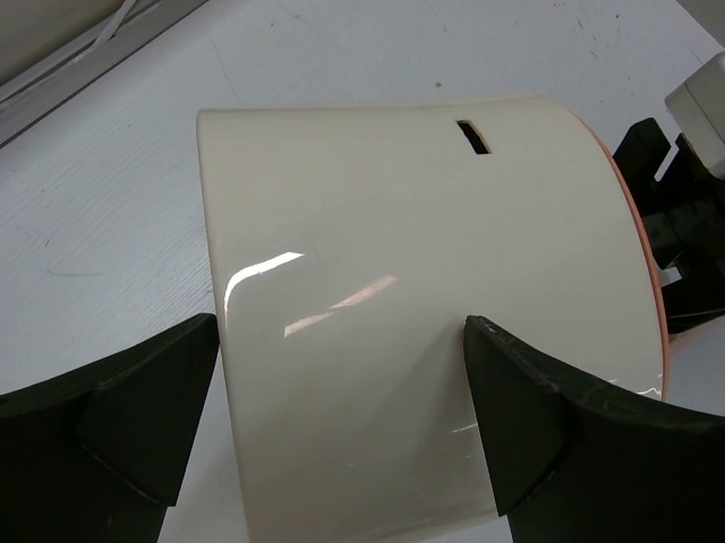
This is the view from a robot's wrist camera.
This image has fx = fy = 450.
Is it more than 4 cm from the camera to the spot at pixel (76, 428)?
yep
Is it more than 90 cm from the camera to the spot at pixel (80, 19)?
nope
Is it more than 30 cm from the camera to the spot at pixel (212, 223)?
nope
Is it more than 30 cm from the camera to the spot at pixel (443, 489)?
nope
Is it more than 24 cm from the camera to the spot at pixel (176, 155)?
yep
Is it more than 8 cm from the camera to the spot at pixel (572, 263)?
yep
